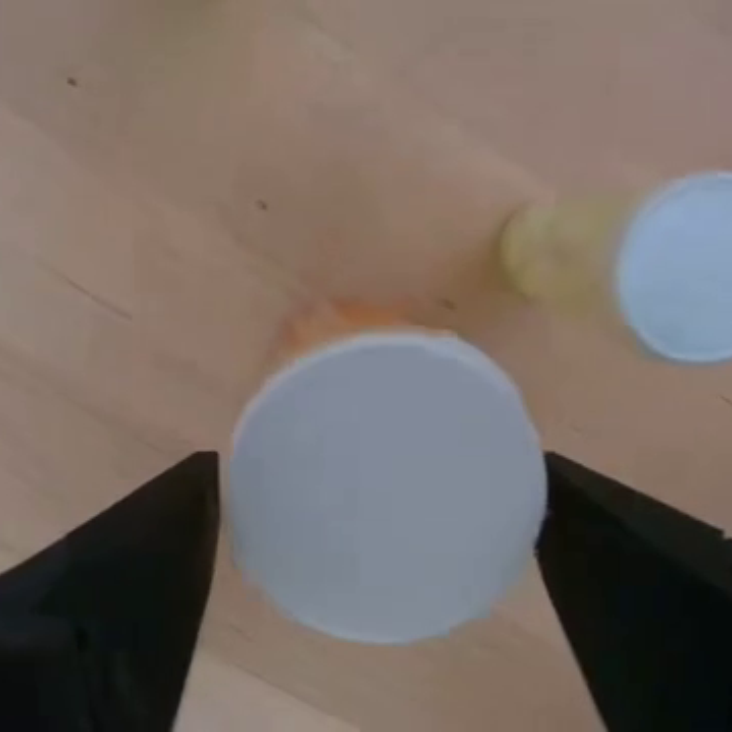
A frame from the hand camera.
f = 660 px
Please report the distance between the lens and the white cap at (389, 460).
8.8 cm

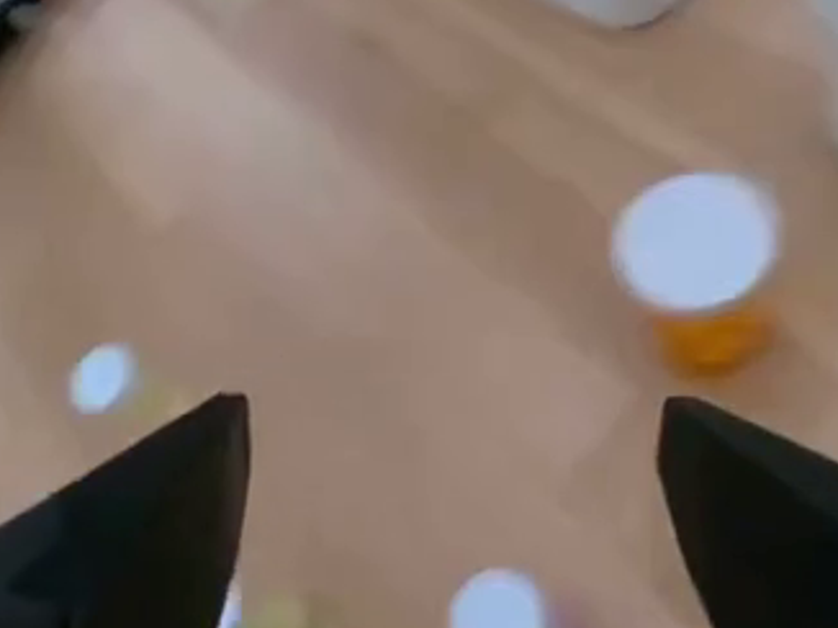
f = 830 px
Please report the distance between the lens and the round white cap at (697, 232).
24.3 cm

